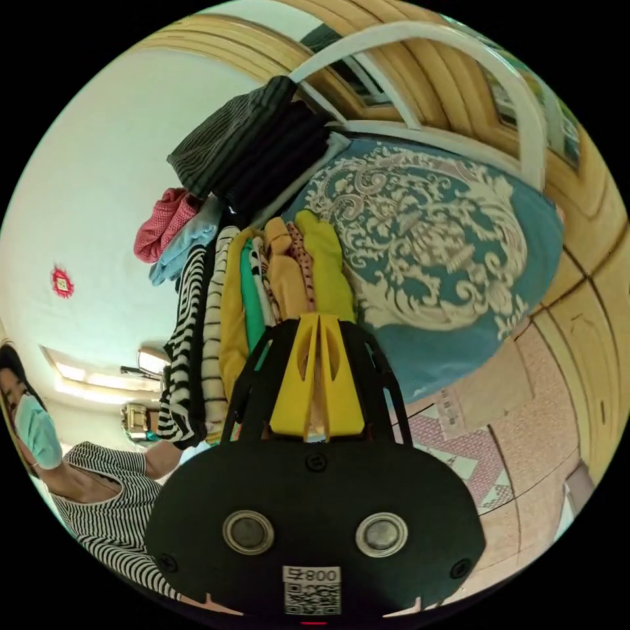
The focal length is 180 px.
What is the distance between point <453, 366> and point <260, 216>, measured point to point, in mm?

537mm

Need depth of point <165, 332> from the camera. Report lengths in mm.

1276mm

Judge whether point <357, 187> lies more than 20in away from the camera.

No

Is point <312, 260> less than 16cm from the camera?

No

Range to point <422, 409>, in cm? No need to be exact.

63cm

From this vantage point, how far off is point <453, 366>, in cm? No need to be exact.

19cm

